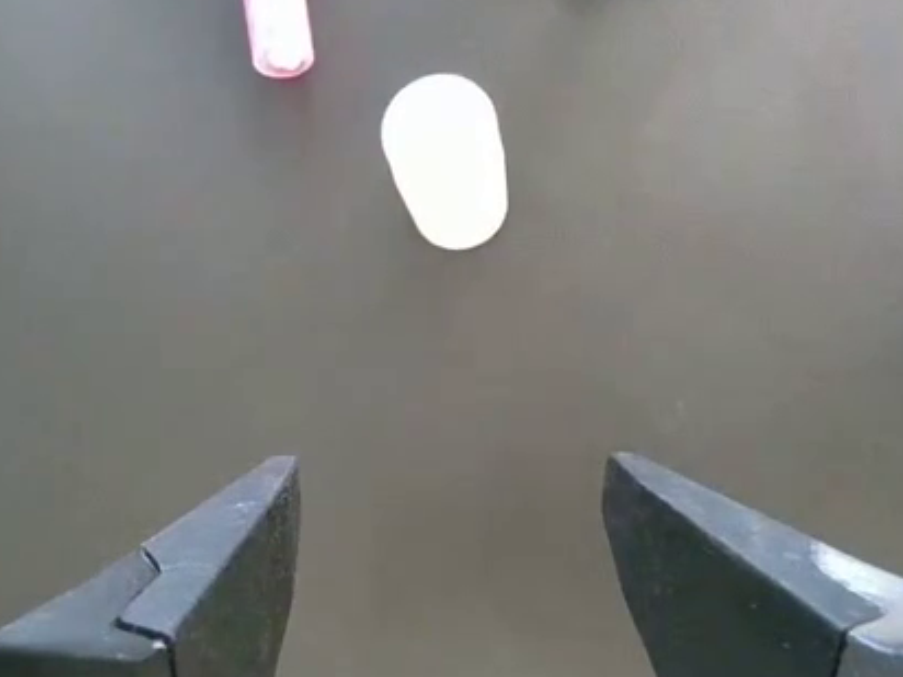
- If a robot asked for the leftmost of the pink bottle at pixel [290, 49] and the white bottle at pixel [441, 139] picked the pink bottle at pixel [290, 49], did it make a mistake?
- no
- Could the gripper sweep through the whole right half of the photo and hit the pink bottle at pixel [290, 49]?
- no
